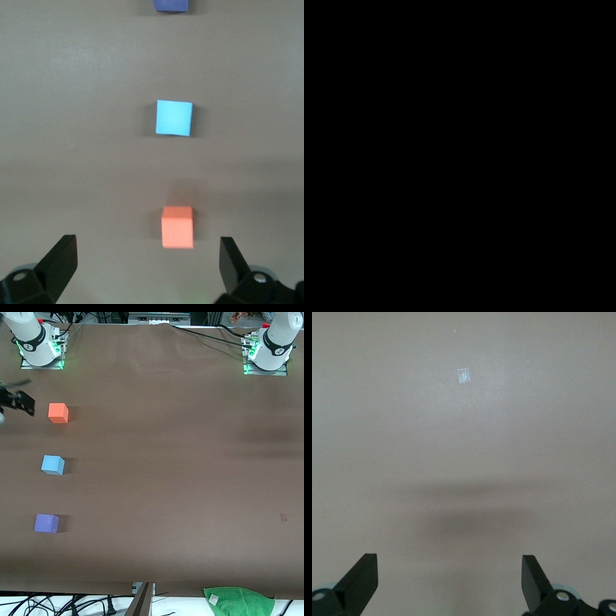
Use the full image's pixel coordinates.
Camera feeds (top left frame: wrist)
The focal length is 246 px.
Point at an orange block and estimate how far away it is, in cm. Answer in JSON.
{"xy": [177, 226], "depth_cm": 48.5}
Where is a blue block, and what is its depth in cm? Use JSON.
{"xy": [174, 116], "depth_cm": 44.6}
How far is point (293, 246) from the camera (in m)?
0.538
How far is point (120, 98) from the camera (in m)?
0.496
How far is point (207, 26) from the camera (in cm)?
45.7
